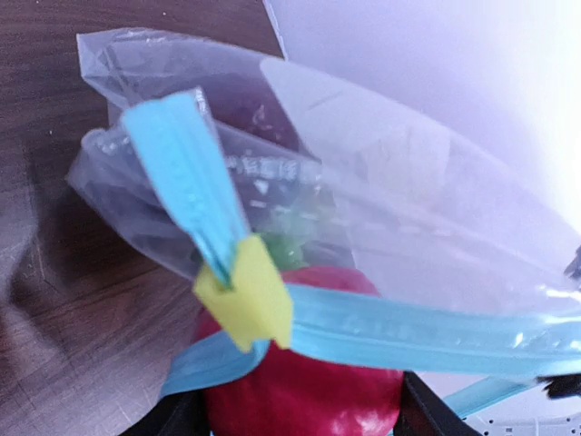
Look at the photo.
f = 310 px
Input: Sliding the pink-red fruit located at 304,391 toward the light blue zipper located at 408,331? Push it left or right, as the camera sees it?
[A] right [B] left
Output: [A] right
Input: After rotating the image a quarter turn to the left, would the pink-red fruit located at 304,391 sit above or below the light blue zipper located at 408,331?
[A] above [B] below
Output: [B] below
